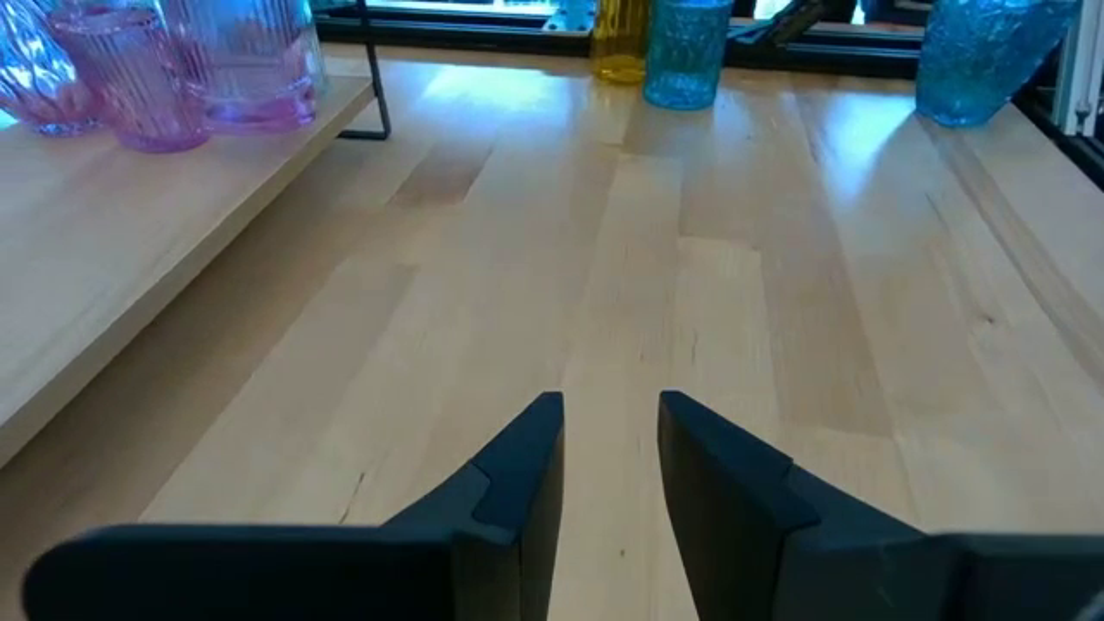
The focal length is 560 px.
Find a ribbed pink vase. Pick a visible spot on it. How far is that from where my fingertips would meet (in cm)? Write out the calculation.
Where the fingertips would meet: pixel (608, 414), depth ≈ 11.0 cm
Ribbed pink vase: pixel (247, 40), depth ≈ 28.4 cm
Forward = object depth − fingertip depth = 28.4 − 11.0 = 17.4 cm
Right of the fingertips ≈ -16.9 cm
Down from the fingertips ≈ -16.1 cm
Distance = √(forward² + right² + down²) = √(17.4² + (-16.9)² + (-16.1)²) = 29.1 cm
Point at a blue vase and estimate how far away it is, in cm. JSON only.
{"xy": [991, 37], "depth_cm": 40.0}
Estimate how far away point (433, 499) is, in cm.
6.4
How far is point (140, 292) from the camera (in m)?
0.230
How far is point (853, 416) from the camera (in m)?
0.237
